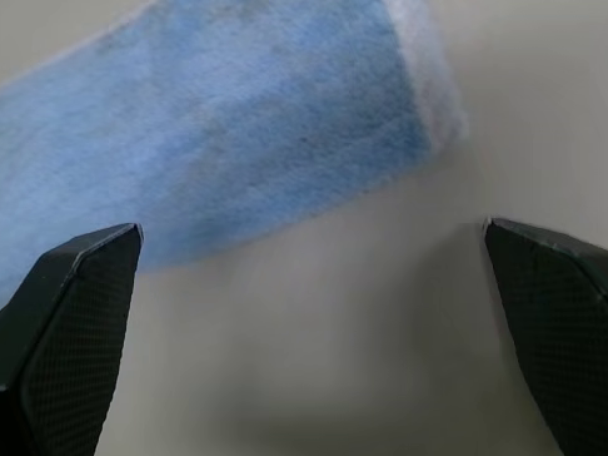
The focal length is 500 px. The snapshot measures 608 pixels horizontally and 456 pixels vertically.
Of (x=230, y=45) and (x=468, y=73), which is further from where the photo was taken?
(x=230, y=45)

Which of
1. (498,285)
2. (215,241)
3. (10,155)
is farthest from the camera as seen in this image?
(10,155)

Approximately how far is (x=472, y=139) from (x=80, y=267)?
0.083 m

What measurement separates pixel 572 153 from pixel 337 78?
57 mm

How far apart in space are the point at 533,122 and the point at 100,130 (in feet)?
0.449

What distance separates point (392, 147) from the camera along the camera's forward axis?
11.6 centimetres

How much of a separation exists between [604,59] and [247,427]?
107 millimetres

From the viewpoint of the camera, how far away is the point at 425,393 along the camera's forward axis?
98mm

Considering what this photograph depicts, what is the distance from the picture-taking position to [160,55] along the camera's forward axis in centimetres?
16.9

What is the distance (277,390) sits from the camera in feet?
0.365

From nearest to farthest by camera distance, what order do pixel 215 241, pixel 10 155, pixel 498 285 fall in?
pixel 498 285, pixel 215 241, pixel 10 155

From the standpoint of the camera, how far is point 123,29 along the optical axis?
7.38 inches

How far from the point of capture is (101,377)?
0.076m

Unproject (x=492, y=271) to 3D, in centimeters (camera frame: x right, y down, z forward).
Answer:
(3.7, 0.8, 10.1)

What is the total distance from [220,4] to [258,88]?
4.4 cm

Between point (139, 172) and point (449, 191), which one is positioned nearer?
point (449, 191)

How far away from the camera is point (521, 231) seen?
0.089 meters

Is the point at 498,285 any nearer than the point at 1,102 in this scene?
Yes

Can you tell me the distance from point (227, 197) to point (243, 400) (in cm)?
5.2

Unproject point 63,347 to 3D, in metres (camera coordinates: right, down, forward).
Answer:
(-0.032, 0.016, 0.063)

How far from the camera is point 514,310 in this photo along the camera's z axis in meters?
0.089

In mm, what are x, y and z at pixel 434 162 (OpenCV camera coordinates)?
(29, -15, 111)

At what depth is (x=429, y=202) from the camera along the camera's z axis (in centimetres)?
10.9
